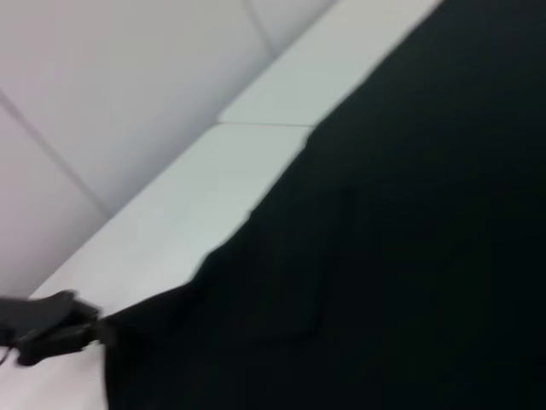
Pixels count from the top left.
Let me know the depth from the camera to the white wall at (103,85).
76.7 centimetres.
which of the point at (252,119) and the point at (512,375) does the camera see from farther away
The point at (252,119).
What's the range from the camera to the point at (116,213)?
82.2 centimetres.
